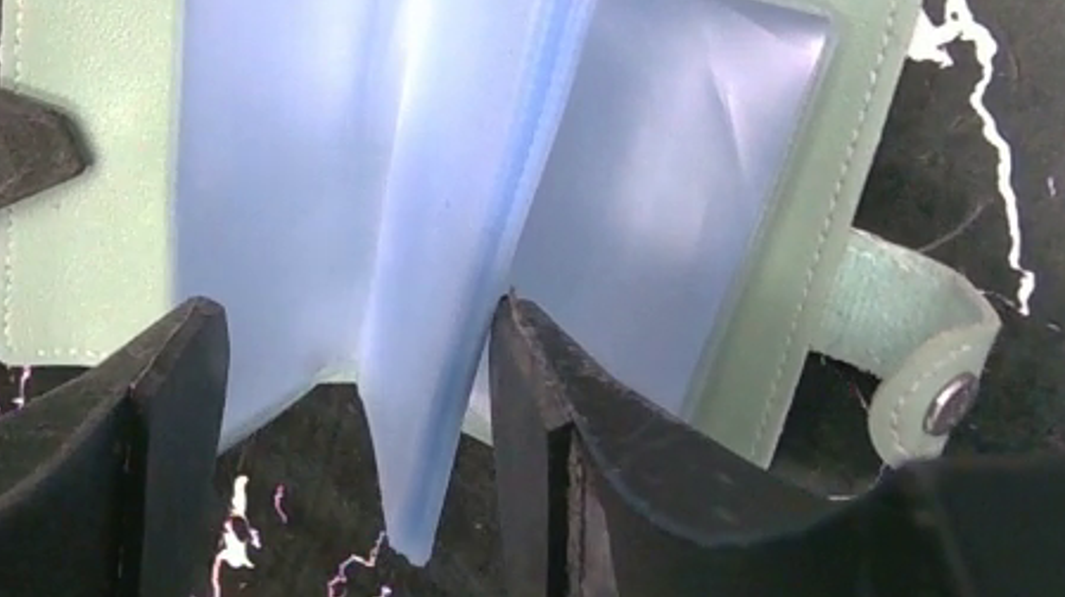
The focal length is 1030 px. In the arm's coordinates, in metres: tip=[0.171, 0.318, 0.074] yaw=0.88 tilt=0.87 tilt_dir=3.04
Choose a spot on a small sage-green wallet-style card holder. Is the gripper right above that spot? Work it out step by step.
Small sage-green wallet-style card holder: at (435, 93)
Spot straight below the gripper: (424, 289)
Gap right in the picture ≈ -0.001 m
Gap up in the picture ≈ 0.031 m
Picture right, in the arm's axes = (cos(yaw), sin(yaw)) = (cos(0.88), sin(0.88)) = (0.637, 0.771)
Picture up, in the arm's axes = (-sin(yaw), cos(yaw)) = (-0.771, 0.637)
Move = gap right × picture right + gap up × picture up = -0.001 × (0.637, 0.771) + 0.031 × (-0.771, 0.637) = (-0.025, 0.019) m
Goal = tip + move = (0.171, 0.318) + (-0.025, 0.019) = (0.146, 0.337) m
Length of the move = √((-0.025)² + 0.019²) = 0.031 m
Lined up (within 0.02 m)? 0.031 ≥ 0.02, so no
